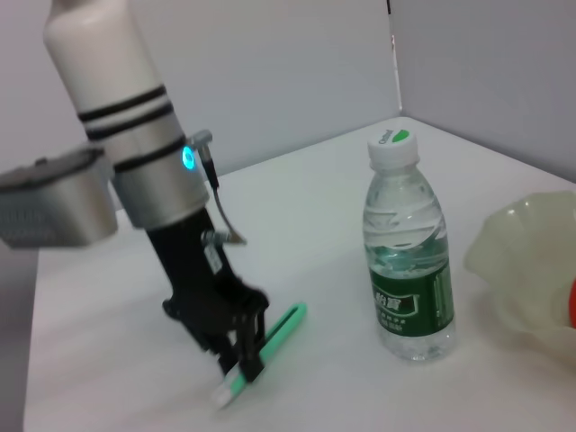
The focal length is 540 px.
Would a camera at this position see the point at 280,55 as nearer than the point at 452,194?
No

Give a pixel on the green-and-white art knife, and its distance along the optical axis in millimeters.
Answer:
(280, 336), 460 millimeters

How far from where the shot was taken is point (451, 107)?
78.6 centimetres

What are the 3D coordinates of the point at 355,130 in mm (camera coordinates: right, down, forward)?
(101, -145, 900)

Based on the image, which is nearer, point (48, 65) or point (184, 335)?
point (184, 335)

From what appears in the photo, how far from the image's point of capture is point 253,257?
60.5cm

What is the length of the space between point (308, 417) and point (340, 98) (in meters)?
0.582

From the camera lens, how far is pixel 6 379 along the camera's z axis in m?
0.844

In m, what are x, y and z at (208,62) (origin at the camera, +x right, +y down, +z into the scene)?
(-0.122, -0.220, 0.777)

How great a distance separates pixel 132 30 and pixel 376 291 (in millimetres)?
243

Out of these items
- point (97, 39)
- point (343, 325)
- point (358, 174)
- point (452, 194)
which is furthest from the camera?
point (358, 174)

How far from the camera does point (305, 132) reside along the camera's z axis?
34.36 inches

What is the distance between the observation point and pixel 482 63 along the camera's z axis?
0.691 m

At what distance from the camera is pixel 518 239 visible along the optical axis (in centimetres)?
47.1

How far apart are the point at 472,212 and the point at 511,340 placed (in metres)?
0.203

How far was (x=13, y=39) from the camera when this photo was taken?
26.68 inches

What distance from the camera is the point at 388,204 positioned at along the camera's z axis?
1.207 ft

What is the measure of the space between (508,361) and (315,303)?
0.176 metres
